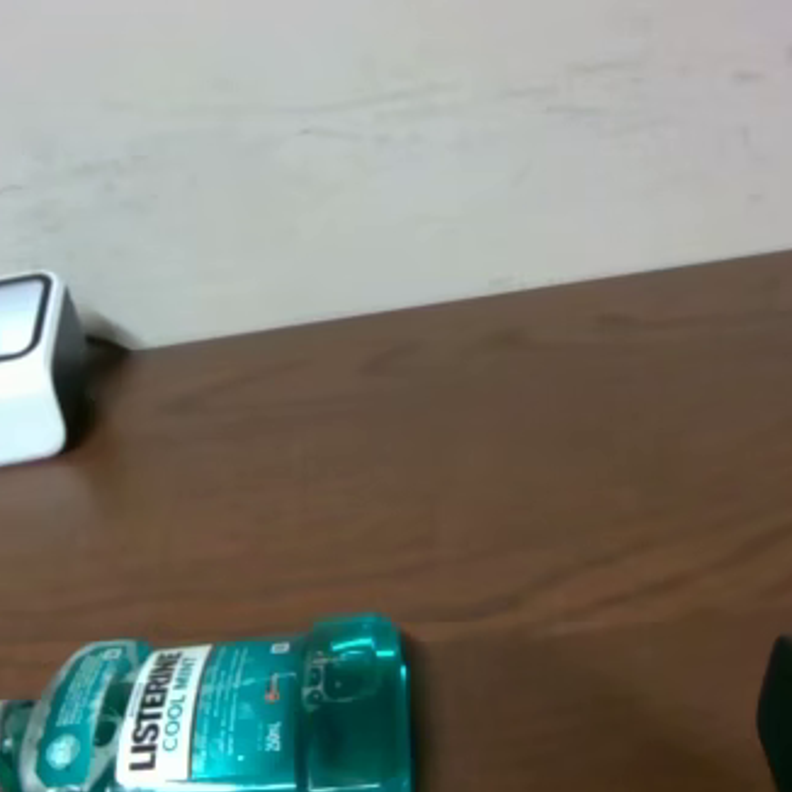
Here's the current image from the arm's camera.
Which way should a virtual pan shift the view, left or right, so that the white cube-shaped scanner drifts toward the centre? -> left
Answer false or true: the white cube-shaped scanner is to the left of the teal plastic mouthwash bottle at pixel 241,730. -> true
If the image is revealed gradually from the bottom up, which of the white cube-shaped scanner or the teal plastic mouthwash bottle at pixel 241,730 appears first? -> the teal plastic mouthwash bottle
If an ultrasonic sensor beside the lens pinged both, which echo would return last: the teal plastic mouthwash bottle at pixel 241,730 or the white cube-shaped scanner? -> the white cube-shaped scanner
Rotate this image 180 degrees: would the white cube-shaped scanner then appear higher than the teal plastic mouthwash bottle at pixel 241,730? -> no
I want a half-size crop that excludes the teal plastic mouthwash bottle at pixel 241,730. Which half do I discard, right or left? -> left
